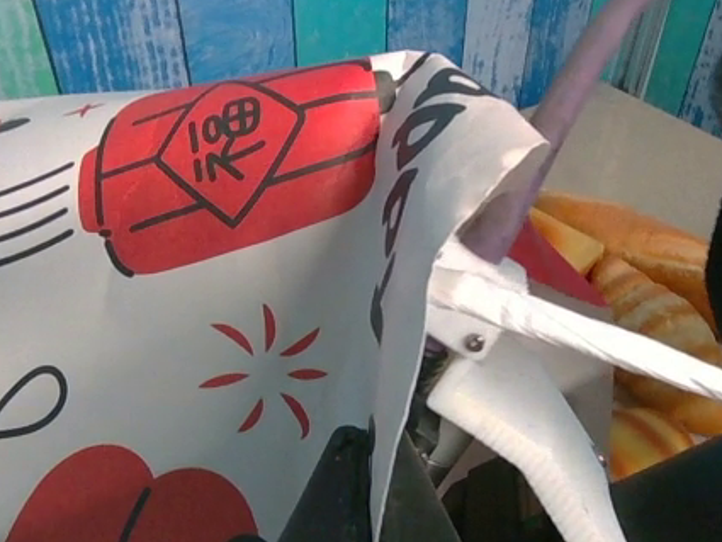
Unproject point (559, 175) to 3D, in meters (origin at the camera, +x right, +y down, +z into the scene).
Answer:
(0.193, -0.092, 0.637)

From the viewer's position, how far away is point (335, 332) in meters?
0.119

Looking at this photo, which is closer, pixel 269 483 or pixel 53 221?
pixel 269 483

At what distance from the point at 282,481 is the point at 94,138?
8.5 centimetres

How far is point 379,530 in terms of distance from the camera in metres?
0.067

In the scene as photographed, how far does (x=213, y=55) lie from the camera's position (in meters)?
0.511

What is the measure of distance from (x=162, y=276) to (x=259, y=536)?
0.171ft

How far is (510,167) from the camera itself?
3.59 inches

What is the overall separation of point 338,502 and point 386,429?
1.4 centimetres

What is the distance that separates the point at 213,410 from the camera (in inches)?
4.99

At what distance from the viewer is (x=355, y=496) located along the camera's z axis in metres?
0.073

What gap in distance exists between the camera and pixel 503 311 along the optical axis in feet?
0.279

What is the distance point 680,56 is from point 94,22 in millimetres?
654

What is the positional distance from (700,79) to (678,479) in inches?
29.70

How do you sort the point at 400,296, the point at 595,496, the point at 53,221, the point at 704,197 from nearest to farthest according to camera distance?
the point at 400,296, the point at 595,496, the point at 53,221, the point at 704,197

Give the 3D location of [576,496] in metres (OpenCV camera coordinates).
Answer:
(0.036, 0.038, 0.113)

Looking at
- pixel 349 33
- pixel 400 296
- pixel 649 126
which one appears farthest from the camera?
pixel 649 126

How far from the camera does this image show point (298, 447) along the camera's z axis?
0.119 m

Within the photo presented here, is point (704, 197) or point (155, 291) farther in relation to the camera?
point (704, 197)

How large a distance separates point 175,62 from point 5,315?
40.0cm

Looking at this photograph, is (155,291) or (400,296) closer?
(400,296)

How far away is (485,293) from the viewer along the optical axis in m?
0.087

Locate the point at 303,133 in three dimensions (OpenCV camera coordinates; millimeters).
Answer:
(-11, -26, 125)
